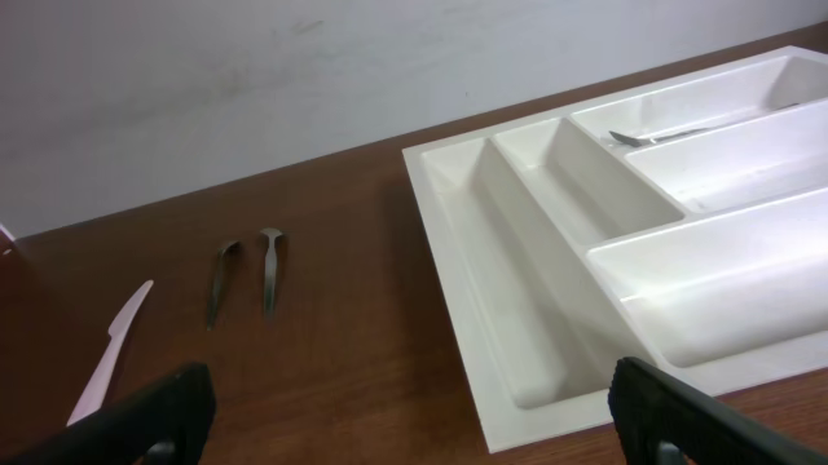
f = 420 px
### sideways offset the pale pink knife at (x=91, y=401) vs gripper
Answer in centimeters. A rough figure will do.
left by 26

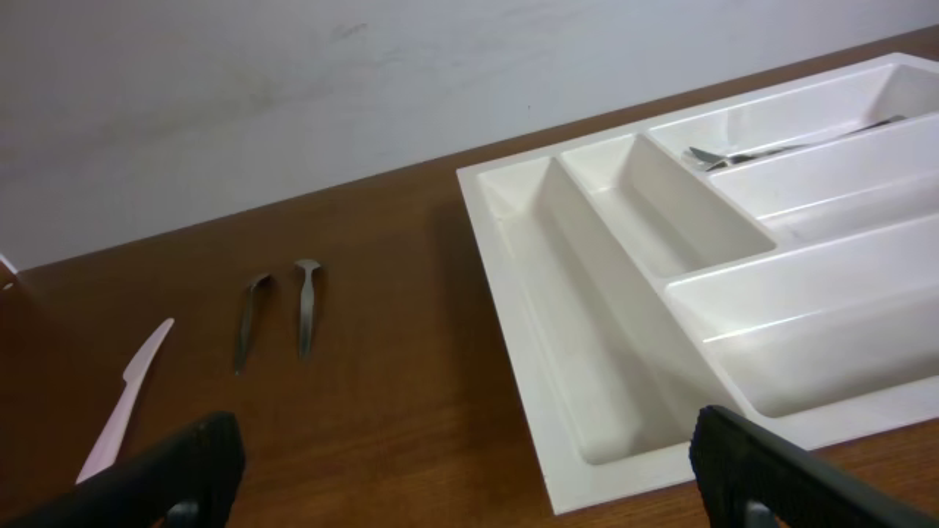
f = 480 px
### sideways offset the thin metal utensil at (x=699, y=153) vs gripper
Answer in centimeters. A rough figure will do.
right by 22

